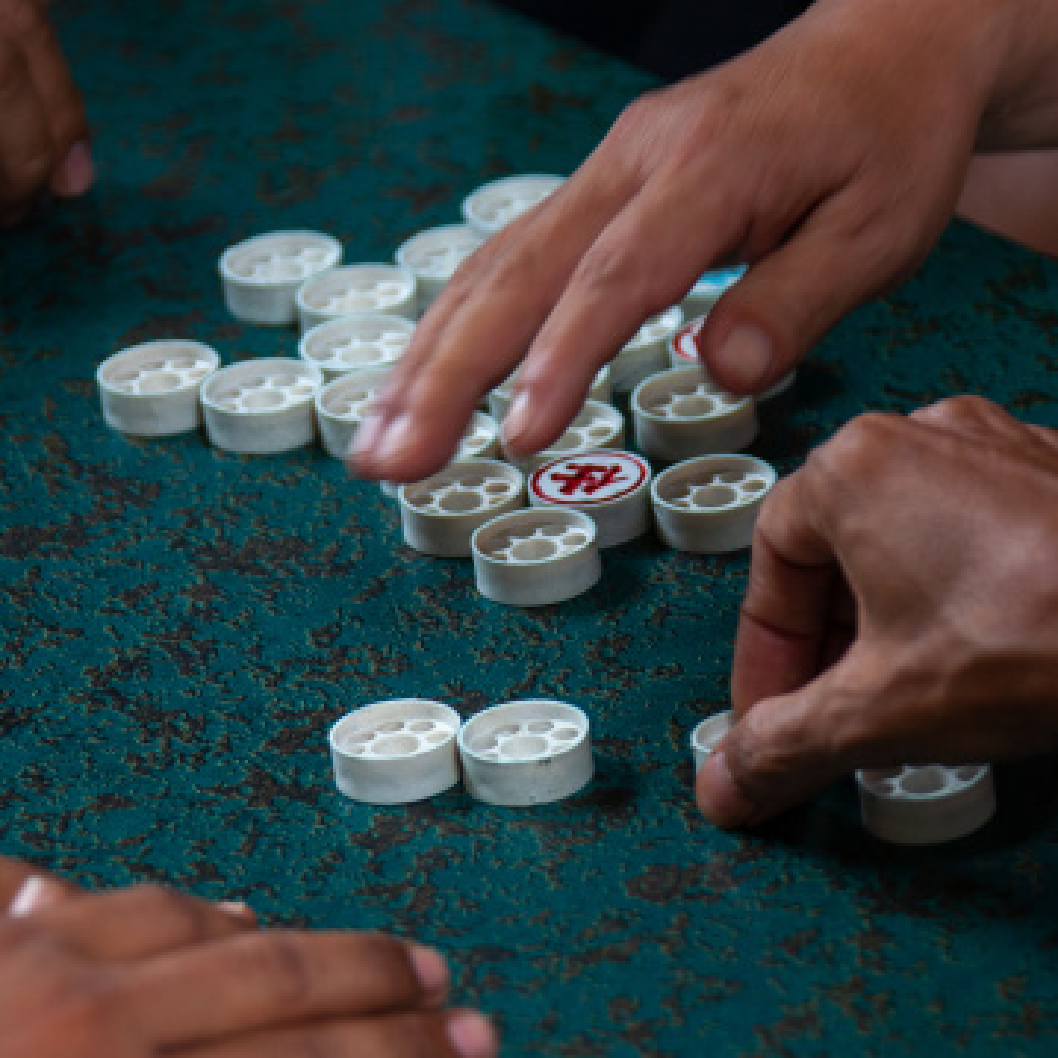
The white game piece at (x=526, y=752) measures 1.1 in across.
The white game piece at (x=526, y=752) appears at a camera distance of 24.7 in.
